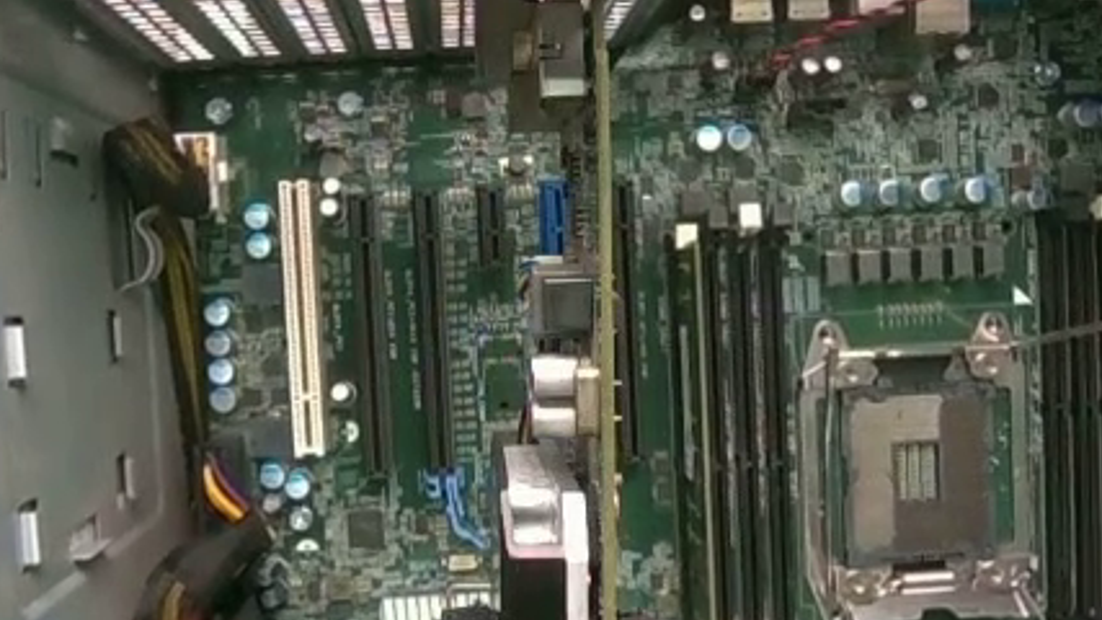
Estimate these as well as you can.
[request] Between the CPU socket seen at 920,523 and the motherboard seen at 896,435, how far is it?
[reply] 3 centimetres
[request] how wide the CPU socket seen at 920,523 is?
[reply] 8 centimetres
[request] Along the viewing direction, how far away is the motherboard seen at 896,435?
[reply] 33 centimetres
